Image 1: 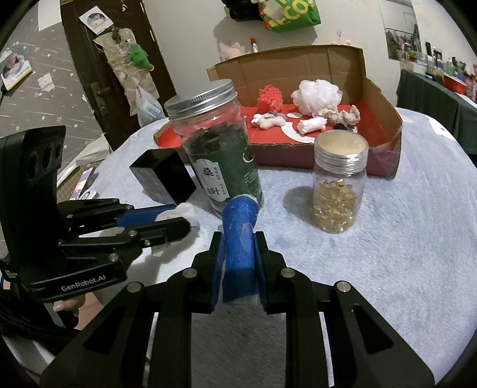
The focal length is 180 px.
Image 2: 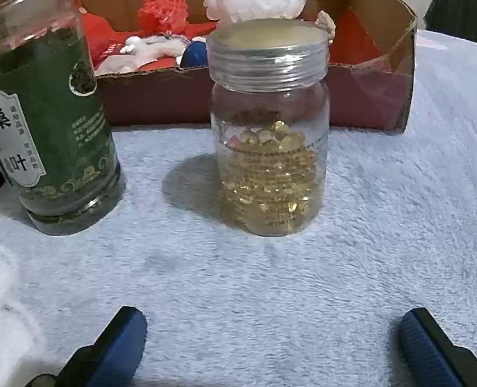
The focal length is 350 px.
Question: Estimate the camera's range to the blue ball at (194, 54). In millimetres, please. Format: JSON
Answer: {"value_mm": 244}

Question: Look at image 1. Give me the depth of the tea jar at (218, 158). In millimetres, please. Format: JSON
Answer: {"value_mm": 137}

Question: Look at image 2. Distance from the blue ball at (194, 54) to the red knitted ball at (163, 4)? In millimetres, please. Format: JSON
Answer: {"value_mm": 132}

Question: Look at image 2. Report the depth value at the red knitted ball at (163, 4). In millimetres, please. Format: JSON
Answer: {"value_mm": 322}

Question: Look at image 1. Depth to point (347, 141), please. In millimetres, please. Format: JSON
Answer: {"value_mm": 107}

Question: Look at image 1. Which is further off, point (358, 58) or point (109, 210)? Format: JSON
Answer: {"value": "point (358, 58)"}

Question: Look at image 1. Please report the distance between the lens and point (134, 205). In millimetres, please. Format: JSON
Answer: {"value_mm": 260}

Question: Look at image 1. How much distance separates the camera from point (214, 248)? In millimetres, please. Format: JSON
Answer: {"value_mm": 98}

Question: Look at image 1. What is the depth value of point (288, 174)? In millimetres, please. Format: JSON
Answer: {"value_mm": 214}

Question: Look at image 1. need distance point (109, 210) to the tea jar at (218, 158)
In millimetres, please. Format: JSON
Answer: {"value_mm": 113}

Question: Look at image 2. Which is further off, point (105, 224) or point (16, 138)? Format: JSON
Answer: {"value": "point (105, 224)"}

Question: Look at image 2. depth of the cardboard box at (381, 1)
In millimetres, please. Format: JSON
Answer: {"value_mm": 207}

